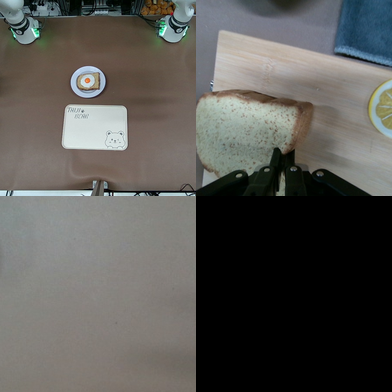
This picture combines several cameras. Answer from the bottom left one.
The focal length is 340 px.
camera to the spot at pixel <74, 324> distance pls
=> The z-distance from the camera to the spot at pixel <74, 324> is 55.6 centimeters.
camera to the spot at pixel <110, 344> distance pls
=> The z-distance from the camera to the spot at pixel <110, 344> is 55.4 centimeters.
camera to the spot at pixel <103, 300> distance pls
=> The z-distance from the camera to the spot at pixel <103, 300> is 54.7 centimeters.
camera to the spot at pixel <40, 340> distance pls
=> The z-distance from the camera to the spot at pixel <40, 340> is 56.5 centimeters.
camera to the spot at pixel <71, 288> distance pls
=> The z-distance from the camera to the spot at pixel <71, 288> is 55.0 centimeters.
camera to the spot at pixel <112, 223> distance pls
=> The z-distance from the camera to the spot at pixel <112, 223> is 53.3 centimeters.
